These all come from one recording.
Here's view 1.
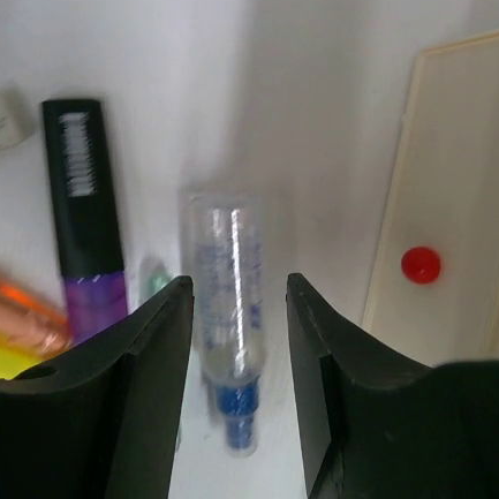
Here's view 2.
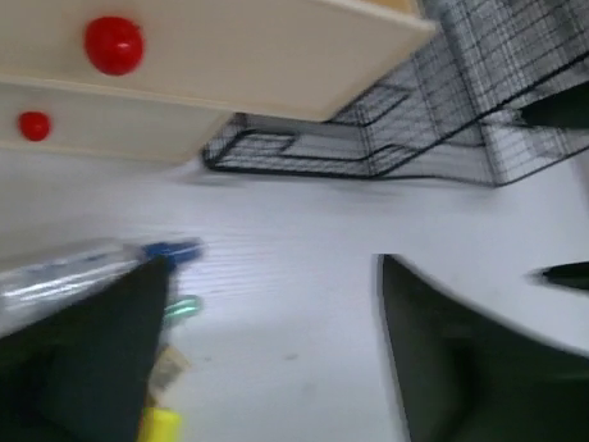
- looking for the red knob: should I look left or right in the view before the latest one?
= right
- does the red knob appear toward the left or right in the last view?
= left
